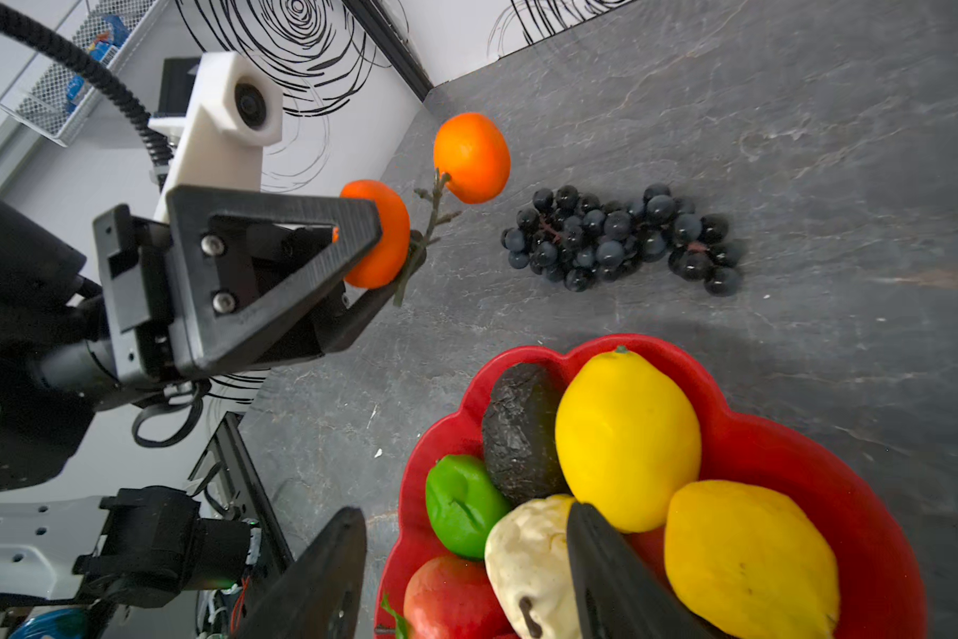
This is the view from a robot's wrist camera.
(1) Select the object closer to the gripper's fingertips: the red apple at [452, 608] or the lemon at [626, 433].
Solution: lemon
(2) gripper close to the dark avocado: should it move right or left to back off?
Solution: left
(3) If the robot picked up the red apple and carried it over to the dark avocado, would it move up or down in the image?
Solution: up
